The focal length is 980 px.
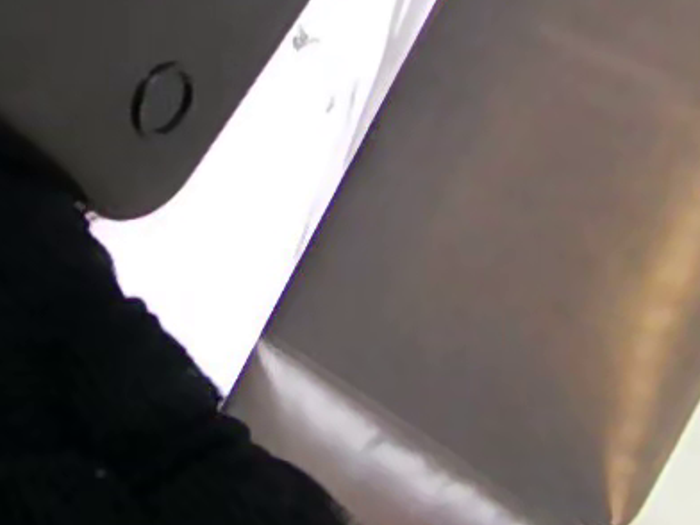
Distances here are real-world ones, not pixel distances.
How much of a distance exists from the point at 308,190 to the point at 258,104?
0.083m

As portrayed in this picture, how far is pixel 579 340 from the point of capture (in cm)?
45.7

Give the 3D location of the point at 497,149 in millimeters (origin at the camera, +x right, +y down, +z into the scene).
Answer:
(65, -54, 482)

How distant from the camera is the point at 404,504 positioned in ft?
1.551

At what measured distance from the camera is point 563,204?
46.7 centimetres

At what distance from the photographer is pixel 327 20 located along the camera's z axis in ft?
1.381

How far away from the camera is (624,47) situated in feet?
1.540

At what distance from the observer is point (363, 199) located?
501 mm

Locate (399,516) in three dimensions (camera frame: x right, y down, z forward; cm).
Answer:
(1.7, 11.2, 47.3)

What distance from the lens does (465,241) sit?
481mm

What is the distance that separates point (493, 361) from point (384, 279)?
6.1 centimetres

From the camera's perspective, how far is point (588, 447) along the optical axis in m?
0.451

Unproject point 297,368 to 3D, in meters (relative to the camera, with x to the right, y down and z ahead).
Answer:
(-0.029, 0.051, 0.499)

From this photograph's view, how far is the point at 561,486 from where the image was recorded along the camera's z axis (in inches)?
17.78
